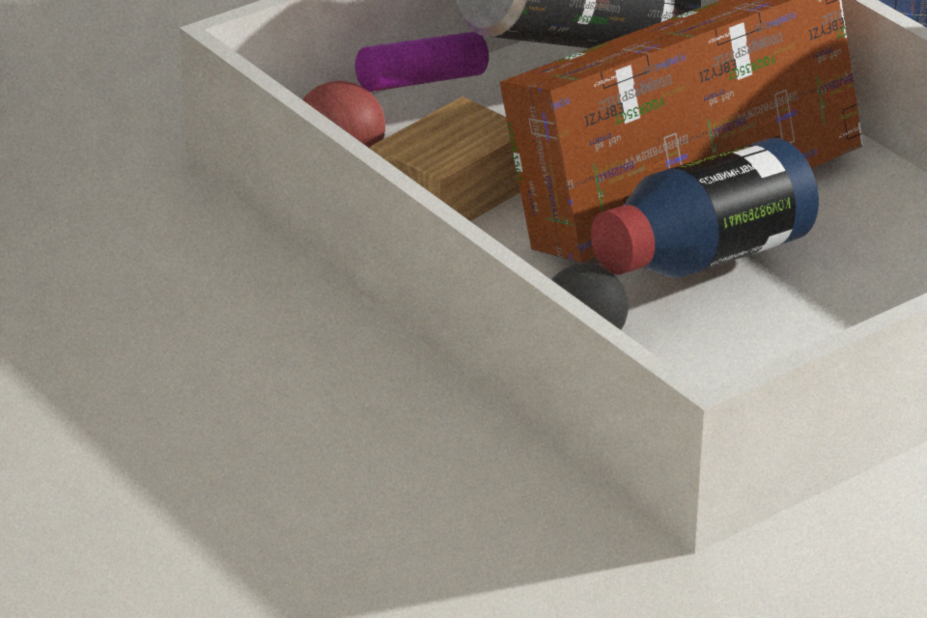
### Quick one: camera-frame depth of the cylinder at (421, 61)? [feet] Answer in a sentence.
The estimated depth of the cylinder at (421, 61) from the camera is 5.1 ft.

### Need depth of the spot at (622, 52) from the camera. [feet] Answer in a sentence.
In this image, the depth of the spot at (622, 52) is roughly 4.9 ft.

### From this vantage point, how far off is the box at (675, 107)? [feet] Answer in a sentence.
From the viewpoint of this photo, the box at (675, 107) is 4.9 ft away.

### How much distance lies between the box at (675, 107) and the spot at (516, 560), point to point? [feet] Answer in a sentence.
distance from the box at (675, 107) to the spot at (516, 560) is roughly 0.9 ft

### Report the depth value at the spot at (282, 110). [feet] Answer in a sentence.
The distance from the camera to the spot at (282, 110) is 4.8 ft.

